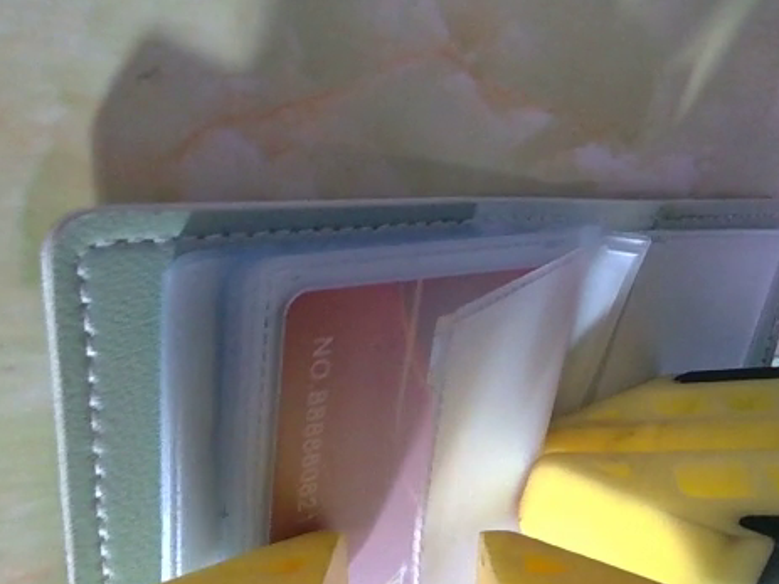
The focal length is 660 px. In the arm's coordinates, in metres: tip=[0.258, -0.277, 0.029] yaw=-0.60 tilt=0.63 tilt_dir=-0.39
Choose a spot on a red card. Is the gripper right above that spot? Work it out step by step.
Red card: pixel (355, 419)
Spot straight below the gripper: (396, 508)
Error right in the picture ~ -0.007 m
Error up in the picture ~ 0.018 m
Picture right, in the arm's axes = (cos(yaw), sin(yaw)) = (cos(-0.60), sin(-0.60)) = (0.825, -0.565)
Picture up, in the arm's axes = (-sin(yaw), cos(yaw)) = (0.565, 0.825)
Move = error right * picture right + error up * picture up = -0.007 * (0.825, -0.565) + 0.018 * (0.565, 0.825) = (0.004, 0.019) m
New position = tip + move = (0.258, -0.277) + (0.004, 0.019) = (0.262, -0.258) m
Length of the move = sqrt(0.004**2 + 0.019**2) = 0.019 m
Lined up (within 0.02 m)? 0.019 < 0.02, so yes
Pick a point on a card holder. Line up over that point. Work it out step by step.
Card holder: pixel (120, 401)
Spot straight below the gripper: (396, 508)
Error right in the picture ~ -0.034 m
Error up in the picture ~ 0.026 m
Picture right, in the arm's axes = (cos(yaw), sin(yaw)) = (cos(-0.60), sin(-0.60)) = (0.825, -0.565)
Picture up, in the arm's axes = (-sin(yaw), cos(yaw)) = (0.565, 0.825)
Move = error right * picture right + error up * picture up = -0.034 * (0.825, -0.565) + 0.026 * (0.565, 0.825) = (-0.013, 0.041) m
New position = tip + move = (0.258, -0.277) + (-0.013, 0.041) = (0.245, -0.236) m
Length of the move = sqrt((-0.013)**2 + 0.041**2) = 0.043 m
Already lined up (within 0.02 m)? 0.043 >= 0.02, so no
